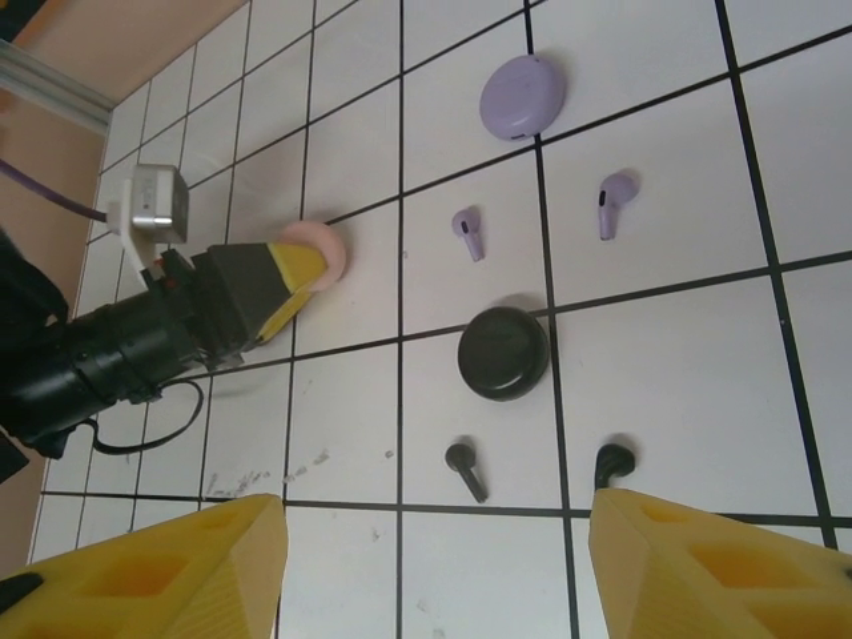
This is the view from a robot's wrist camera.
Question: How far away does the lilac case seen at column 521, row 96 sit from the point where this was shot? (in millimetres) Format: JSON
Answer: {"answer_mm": 293}

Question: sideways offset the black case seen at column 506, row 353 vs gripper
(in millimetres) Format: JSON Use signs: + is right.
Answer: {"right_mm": 38}

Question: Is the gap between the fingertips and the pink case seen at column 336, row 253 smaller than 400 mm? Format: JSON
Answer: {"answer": true}

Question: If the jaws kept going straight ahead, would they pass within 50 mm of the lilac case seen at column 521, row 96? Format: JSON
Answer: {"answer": false}

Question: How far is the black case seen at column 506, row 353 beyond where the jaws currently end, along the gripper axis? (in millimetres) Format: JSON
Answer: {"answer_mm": 163}

